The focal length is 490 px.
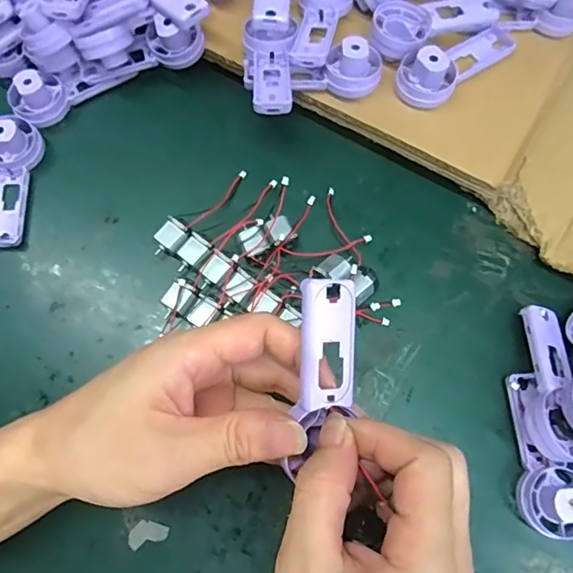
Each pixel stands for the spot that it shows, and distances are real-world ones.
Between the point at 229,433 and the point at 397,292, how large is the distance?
0.173 m

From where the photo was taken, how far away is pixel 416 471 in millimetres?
187

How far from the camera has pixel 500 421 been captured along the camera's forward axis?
1.025 ft

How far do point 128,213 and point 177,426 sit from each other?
0.633 ft

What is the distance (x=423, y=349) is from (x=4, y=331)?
276 millimetres

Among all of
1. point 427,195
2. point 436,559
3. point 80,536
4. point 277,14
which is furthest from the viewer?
point 427,195

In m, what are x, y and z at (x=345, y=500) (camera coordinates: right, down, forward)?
(0.023, 0.085, 0.195)

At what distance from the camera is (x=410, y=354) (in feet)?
1.068

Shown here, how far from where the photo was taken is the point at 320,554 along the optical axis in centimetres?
18.4

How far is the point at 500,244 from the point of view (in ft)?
1.136

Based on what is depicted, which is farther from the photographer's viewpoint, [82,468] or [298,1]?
[298,1]

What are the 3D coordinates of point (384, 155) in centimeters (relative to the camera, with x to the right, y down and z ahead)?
(7.1, -9.5, 35.8)

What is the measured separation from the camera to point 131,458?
19.7 cm

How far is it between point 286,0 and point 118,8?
113 millimetres

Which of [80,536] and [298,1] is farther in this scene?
[298,1]

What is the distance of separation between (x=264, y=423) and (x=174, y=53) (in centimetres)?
27.5

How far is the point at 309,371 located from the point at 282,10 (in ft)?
0.803

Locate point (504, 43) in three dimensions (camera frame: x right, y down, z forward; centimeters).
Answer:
(15.6, -17.4, 35.4)

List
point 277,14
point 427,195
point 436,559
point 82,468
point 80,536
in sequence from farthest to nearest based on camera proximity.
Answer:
point 427,195 > point 277,14 > point 80,536 > point 82,468 > point 436,559

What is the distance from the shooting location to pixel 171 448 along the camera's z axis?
0.196 meters

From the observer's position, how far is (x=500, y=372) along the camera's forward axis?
0.320 m

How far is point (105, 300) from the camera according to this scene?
0.332 meters
